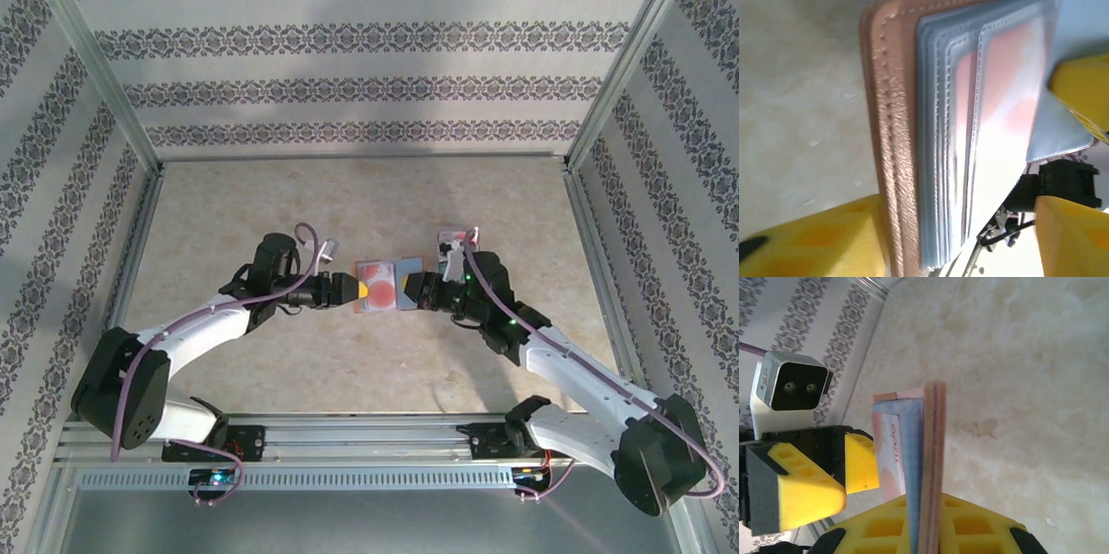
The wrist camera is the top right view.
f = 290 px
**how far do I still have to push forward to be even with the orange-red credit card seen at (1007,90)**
In the gripper's forward direction, the gap from the tips to the orange-red credit card seen at (1007,90) measures 2.4 cm.

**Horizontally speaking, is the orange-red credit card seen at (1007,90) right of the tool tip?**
Yes

